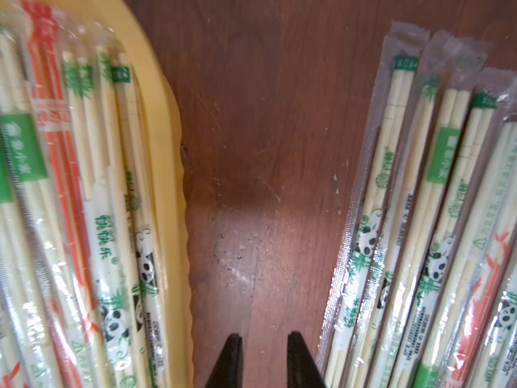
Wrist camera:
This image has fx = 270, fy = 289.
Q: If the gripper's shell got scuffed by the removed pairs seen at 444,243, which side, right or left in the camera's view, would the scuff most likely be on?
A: Right.
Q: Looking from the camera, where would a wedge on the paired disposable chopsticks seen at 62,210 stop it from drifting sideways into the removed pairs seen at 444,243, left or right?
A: Right.
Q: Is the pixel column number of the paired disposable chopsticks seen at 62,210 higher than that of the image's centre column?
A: No.
